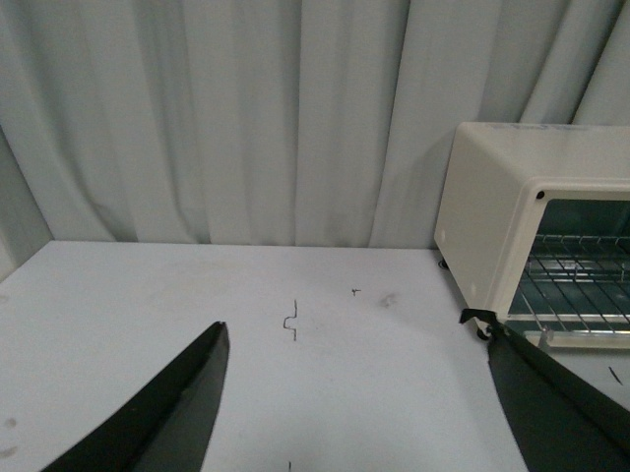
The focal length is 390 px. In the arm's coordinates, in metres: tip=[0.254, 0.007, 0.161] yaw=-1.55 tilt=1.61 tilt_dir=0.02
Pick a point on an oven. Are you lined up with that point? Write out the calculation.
Oven: at (492, 226)
Going straight down, the gripper lands: below the image
Error right in the image ≈ 0.175 m
Error up in the image ≈ 0.273 m
Image right, in the arm's axes = (cos(yaw), sin(yaw)) = (cos(-1.55), sin(-1.55)) = (0.021, -1.000)
Image up, in the arm's axes = (-sin(yaw), cos(yaw)) = (1.000, 0.021)
Move = error right * image right + error up * image up = 0.175 * (0.021, -1.000) + 0.273 * (1.000, 0.021) = (0.277, -0.169) m
New position = tip + move = (0.254, 0.007) + (0.277, -0.169) = (0.531, -0.162) m
Distance to move = sqrt(0.277^2 + (-0.169)^2) = 0.324 m
Lined up (within 0.02 m)? 0.324 >= 0.02, so no
